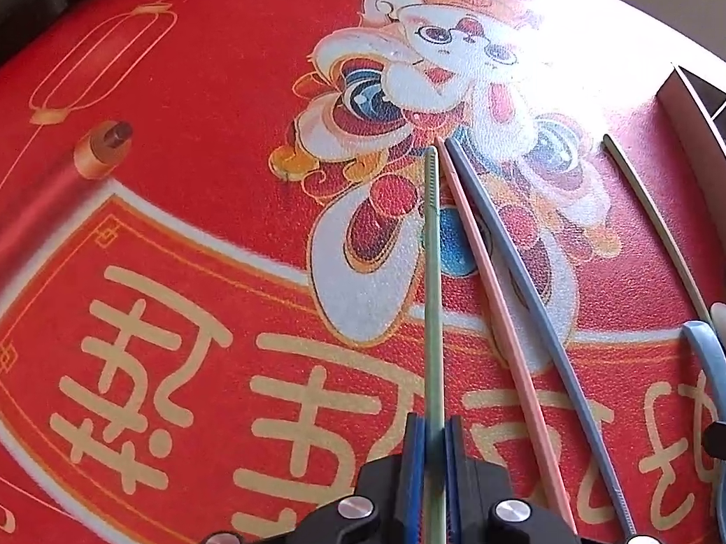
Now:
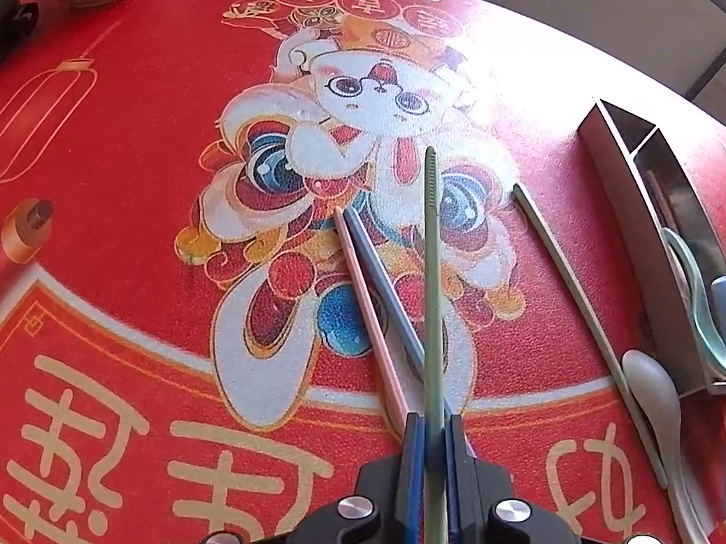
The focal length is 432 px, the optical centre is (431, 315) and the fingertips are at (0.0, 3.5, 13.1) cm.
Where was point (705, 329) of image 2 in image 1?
out of view
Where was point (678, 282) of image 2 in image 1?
out of view
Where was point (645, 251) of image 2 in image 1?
out of view
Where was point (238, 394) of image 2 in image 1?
[335, 308]
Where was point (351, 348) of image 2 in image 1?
[456, 269]
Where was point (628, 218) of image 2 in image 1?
[710, 179]
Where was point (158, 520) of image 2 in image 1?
[233, 440]
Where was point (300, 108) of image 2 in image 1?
[392, 50]
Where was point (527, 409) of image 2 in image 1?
[626, 346]
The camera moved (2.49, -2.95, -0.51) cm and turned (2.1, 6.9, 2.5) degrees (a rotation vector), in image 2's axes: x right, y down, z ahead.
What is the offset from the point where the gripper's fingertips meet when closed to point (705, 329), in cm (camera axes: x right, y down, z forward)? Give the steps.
Match in image 1: out of view, so can't triangulate
Depth: about 27.2 cm
Right of the camera: about 20.2 cm
Down from the camera: about 1.1 cm
Offset = (right, down, depth) - fingertips = (20.2, 1.1, 27.2) - (0.0, 3.5, 13.1) = (20.2, -2.4, 14.1) cm
Is that point where the fingertips would close? no
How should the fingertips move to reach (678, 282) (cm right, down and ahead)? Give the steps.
Match in image 1: out of view, so can't triangulate
Depth: about 25.2 cm
Right of the camera: about 16.4 cm
Down from the camera: about -2.1 cm
Offset = (right, down, depth) - fingertips = (16.4, -2.1, 25.2) - (0.0, 3.5, 13.1) = (16.4, -5.6, 12.1) cm
Is that point where the fingertips would close? no
